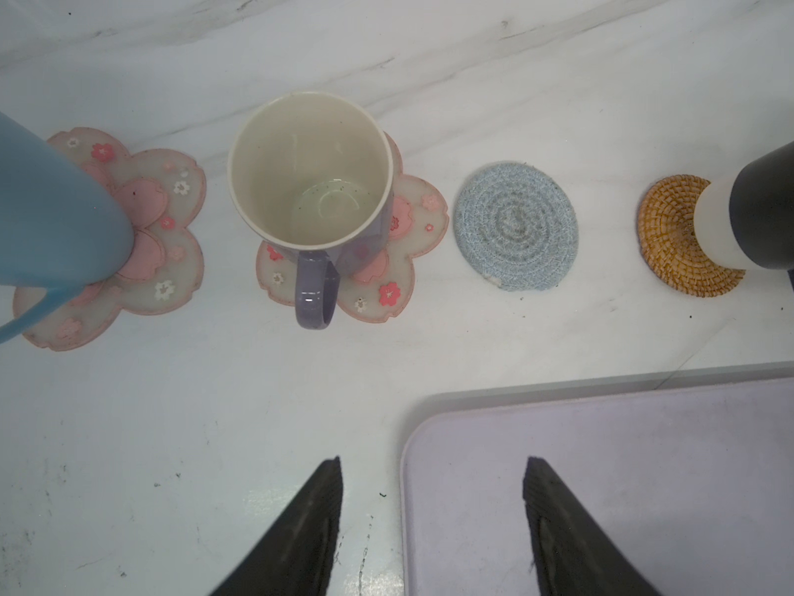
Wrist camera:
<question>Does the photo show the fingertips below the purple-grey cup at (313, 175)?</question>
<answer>Yes</answer>
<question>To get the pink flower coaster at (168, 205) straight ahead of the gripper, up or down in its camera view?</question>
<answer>up</answer>
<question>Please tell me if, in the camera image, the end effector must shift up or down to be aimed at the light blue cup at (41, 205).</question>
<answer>up</answer>
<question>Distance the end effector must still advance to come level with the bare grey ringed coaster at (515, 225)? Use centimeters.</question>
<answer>21.1</answer>
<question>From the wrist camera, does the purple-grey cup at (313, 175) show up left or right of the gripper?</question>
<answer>left</answer>
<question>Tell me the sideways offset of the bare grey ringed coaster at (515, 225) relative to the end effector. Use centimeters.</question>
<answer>6.8 to the right</answer>
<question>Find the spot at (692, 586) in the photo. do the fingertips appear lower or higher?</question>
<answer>Higher</answer>
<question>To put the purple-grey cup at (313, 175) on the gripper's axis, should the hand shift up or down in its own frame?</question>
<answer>up</answer>
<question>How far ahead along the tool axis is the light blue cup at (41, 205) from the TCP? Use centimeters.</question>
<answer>10.8</answer>
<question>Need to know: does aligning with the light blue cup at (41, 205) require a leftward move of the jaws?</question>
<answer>Yes</answer>
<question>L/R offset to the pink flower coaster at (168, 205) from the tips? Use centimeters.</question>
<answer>20.2 to the left</answer>
